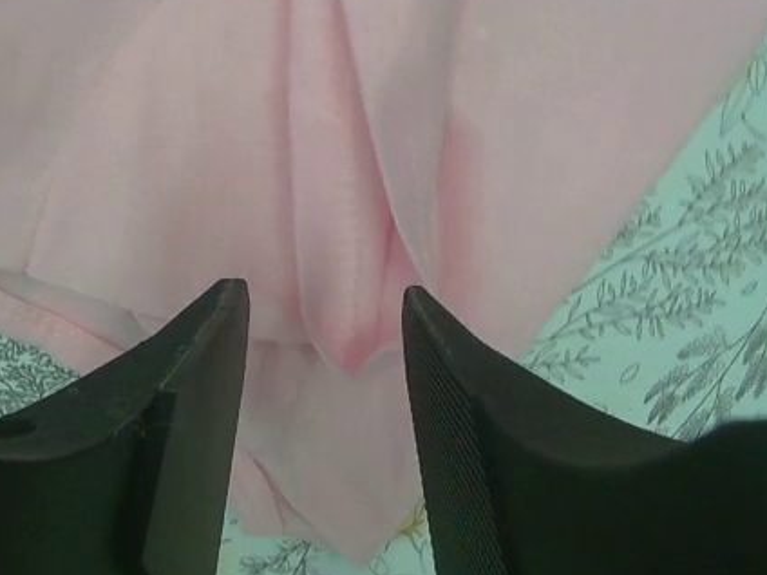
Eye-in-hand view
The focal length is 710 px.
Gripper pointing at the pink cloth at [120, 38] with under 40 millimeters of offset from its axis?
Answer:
No.
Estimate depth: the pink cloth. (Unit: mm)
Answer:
197 millimeters.
